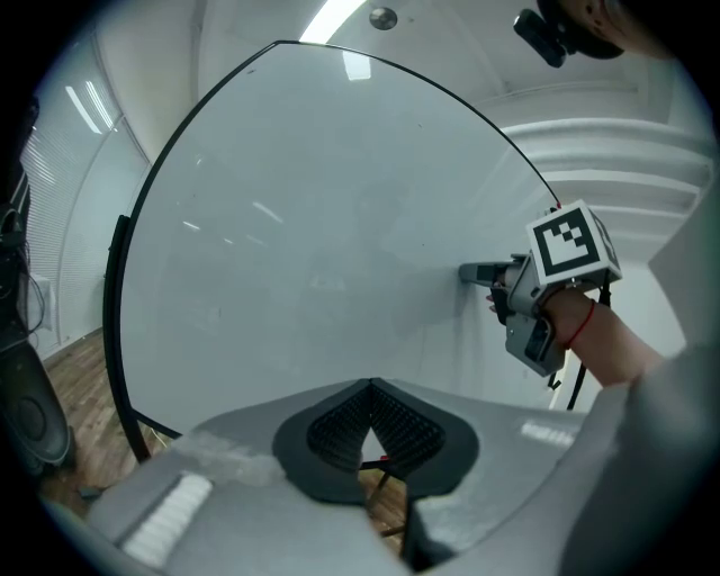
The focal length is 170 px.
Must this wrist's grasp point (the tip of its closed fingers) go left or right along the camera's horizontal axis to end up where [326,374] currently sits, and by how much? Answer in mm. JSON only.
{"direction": "left", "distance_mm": 52}

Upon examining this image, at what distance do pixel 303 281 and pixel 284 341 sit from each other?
7.2cm

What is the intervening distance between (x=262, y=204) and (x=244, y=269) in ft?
0.26

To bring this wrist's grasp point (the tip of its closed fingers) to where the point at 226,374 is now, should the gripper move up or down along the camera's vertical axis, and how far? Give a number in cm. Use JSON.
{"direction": "down", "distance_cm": 5.1}

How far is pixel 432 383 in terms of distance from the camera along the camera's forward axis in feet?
0.77

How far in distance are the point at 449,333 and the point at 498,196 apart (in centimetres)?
29.7

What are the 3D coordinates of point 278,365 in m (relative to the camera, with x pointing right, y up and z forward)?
(-0.099, -0.090, 0.178)

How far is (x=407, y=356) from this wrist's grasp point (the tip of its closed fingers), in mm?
128

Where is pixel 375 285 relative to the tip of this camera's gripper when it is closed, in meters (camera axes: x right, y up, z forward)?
(0.007, 0.057, 0.094)

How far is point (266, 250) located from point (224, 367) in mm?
151

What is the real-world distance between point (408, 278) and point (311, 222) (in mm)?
139

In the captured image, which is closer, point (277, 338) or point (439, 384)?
point (277, 338)

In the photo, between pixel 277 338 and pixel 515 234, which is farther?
pixel 515 234

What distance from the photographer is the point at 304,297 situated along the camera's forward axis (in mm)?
184

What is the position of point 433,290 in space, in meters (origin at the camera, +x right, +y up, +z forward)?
(0.099, -0.003, 0.226)

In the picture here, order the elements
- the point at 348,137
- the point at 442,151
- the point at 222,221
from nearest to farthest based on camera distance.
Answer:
the point at 222,221 < the point at 348,137 < the point at 442,151

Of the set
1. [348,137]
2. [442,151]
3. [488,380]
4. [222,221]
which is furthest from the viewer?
[488,380]

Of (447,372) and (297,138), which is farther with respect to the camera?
(447,372)

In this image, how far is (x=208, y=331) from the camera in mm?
155

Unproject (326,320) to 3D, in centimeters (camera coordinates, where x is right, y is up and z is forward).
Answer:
(-4.1, -3.6, 19.1)

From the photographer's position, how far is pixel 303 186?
17.8 centimetres

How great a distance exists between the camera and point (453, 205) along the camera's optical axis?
9.17 inches

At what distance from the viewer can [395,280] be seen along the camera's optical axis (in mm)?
211

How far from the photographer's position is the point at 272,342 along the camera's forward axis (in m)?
0.18

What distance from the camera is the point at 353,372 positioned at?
20.1 cm

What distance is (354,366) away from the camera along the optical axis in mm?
201

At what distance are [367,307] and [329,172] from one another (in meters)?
0.17
